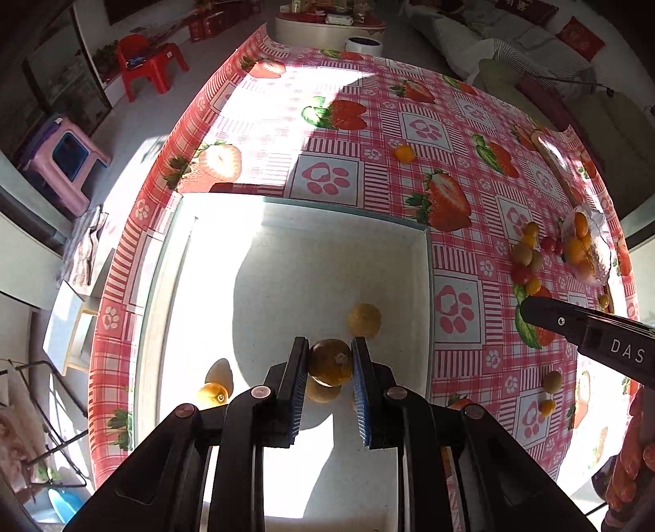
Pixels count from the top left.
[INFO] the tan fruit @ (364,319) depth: 17.7 centimeters
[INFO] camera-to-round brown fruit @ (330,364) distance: 11.1 centimeters
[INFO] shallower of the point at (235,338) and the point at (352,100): the point at (235,338)
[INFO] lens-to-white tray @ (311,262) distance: 20.7 centimeters
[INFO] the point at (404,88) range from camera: 32.3 centimeters
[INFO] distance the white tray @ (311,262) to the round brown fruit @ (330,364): 11.1 centimeters
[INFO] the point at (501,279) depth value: 22.8 centimeters
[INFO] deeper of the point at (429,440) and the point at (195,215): the point at (195,215)
